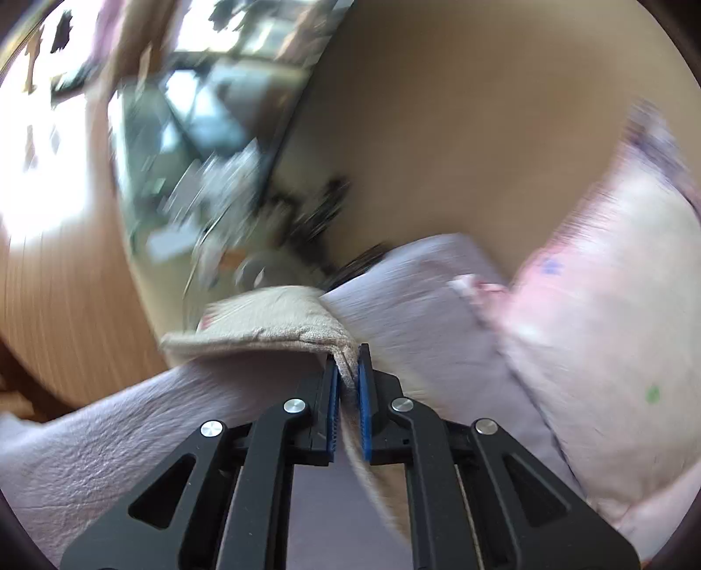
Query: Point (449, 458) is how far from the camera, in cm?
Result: approx. 5.4 cm
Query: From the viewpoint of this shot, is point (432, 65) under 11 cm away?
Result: no
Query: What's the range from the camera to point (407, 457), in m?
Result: approx. 0.065 m
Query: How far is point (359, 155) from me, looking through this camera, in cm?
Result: approx. 42.5 cm
